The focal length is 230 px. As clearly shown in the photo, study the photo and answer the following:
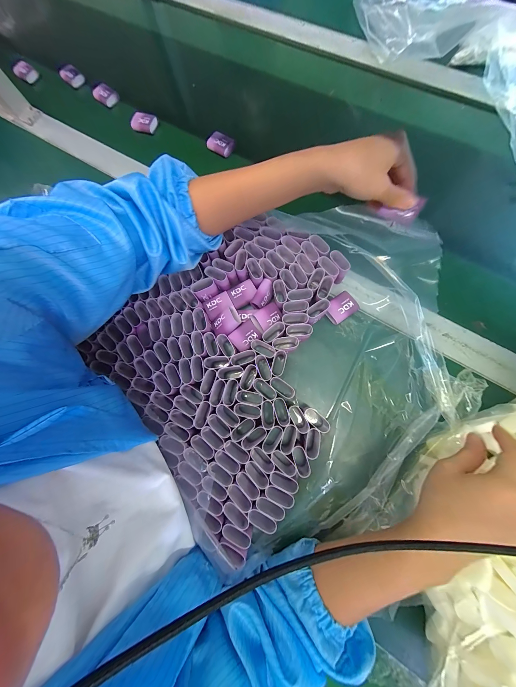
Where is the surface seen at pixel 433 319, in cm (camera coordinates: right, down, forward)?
(25.3, -3.4, 32.7)

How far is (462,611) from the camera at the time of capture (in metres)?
0.222

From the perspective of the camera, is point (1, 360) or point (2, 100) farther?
point (2, 100)

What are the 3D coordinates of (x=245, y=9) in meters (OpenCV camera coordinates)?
(-0.028, -0.734, 0.499)

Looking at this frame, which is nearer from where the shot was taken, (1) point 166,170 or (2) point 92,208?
(2) point 92,208

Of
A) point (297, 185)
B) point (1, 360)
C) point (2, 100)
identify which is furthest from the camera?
point (2, 100)

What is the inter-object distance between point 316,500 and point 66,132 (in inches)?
32.40

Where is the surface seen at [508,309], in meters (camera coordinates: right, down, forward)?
(0.360, -0.049, 0.327)

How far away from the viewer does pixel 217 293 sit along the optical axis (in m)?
0.350

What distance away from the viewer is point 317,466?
0.278m

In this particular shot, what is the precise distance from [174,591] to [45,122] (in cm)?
83.2

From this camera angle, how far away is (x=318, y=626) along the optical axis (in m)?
0.212

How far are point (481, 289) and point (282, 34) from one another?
0.646 m

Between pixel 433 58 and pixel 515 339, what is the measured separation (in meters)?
0.520

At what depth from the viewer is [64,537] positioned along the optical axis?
0.146 m

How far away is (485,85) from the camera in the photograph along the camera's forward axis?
15.83 inches

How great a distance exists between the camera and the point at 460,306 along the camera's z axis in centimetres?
33.1

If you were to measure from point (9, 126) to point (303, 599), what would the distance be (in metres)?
0.962

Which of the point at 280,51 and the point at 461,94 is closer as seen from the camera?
the point at 461,94

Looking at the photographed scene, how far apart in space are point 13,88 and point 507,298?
0.982m

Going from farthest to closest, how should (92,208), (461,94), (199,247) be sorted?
(461,94) > (199,247) > (92,208)

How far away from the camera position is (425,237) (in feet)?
0.894

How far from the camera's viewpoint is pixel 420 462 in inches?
11.01
